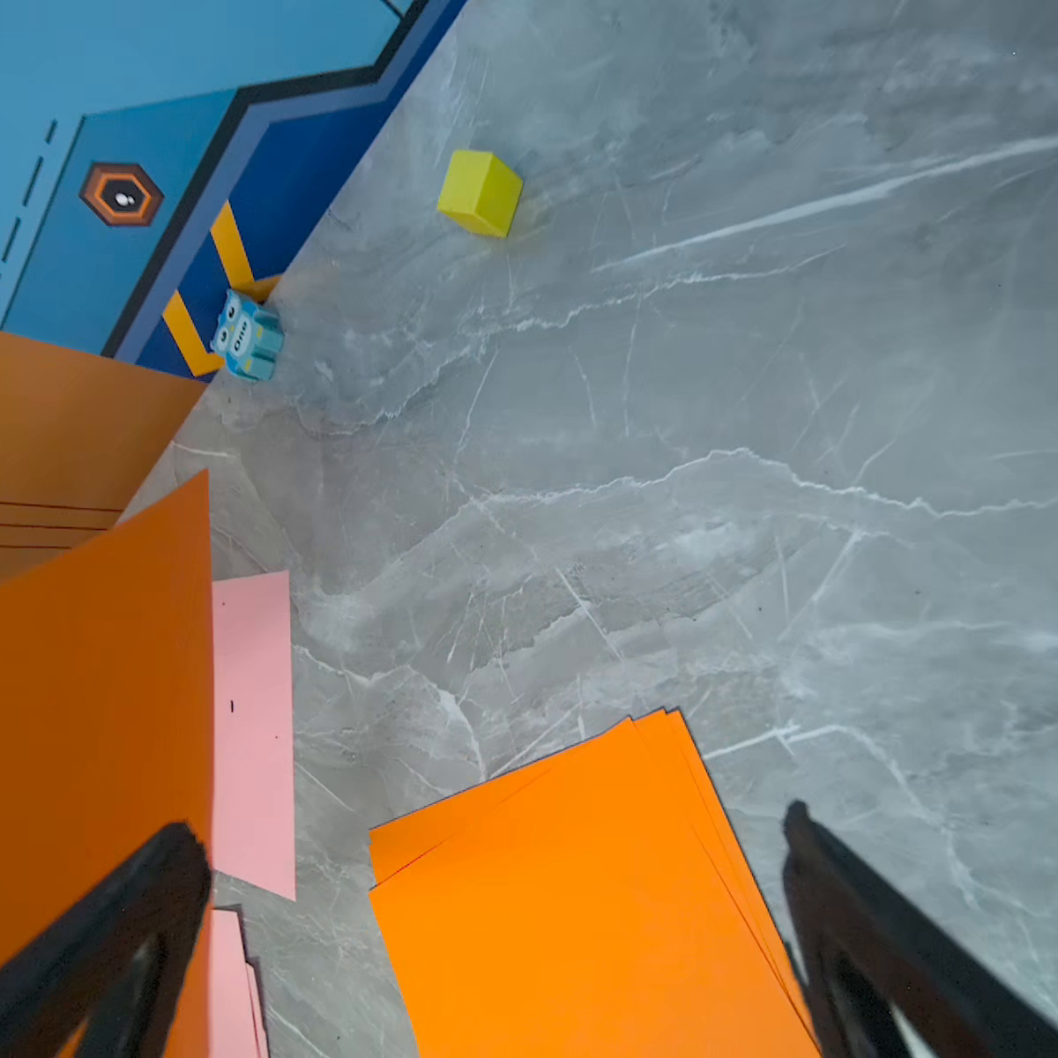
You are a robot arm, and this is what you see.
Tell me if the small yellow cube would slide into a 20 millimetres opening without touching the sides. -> Nope.
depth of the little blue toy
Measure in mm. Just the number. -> 455
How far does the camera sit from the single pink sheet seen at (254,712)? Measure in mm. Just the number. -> 448
